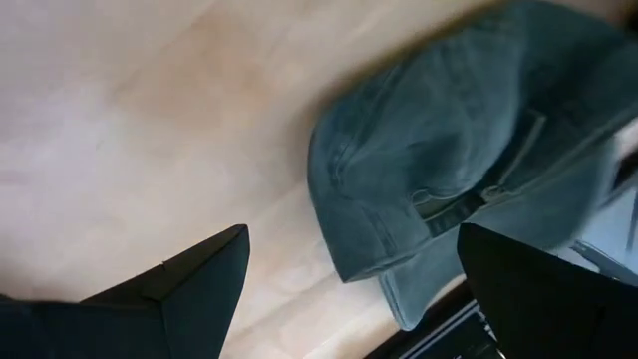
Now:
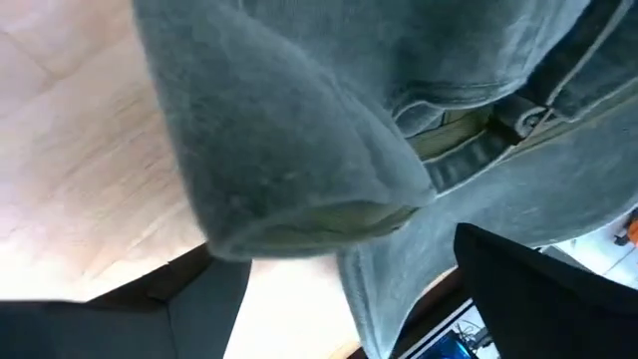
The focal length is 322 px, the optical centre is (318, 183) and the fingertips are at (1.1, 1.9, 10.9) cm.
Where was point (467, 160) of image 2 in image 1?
[455, 214]
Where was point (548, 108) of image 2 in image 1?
[499, 187]
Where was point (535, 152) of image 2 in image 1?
[504, 206]
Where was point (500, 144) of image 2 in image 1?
[475, 204]
